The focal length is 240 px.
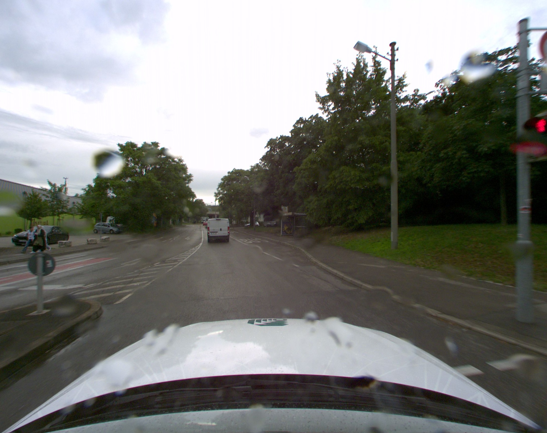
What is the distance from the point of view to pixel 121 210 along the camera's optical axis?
3095cm

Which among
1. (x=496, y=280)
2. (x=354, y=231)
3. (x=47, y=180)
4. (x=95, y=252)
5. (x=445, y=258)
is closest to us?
(x=496, y=280)

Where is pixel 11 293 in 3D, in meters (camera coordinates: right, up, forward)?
(-7.06, -2.03, 6.15)

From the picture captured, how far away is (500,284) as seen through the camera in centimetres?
563

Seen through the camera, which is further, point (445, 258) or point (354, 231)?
point (354, 231)

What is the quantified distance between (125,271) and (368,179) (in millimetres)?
15114

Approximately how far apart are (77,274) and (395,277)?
35.0 ft

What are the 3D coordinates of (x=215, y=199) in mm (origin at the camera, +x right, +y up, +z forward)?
(-13553, 3952, 55687)

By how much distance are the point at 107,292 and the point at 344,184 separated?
50.5 ft

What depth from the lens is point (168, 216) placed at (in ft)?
190

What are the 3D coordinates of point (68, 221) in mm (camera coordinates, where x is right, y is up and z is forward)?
(-42155, -1052, 47910)

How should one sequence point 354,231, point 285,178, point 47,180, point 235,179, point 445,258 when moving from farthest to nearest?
point 235,179 → point 47,180 → point 285,178 → point 354,231 → point 445,258

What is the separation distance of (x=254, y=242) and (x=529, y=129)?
18488mm

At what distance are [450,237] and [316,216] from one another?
1072 cm

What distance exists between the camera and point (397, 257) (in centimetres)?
995

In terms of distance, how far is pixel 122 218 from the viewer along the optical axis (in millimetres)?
34126

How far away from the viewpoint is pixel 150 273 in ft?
27.2

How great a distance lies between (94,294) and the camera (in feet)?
18.8

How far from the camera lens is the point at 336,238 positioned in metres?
19.1

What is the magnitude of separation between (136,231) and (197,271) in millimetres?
30500

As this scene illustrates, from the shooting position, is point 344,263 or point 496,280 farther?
point 344,263

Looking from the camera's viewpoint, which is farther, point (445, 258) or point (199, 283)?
point (445, 258)

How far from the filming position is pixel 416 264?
847 centimetres
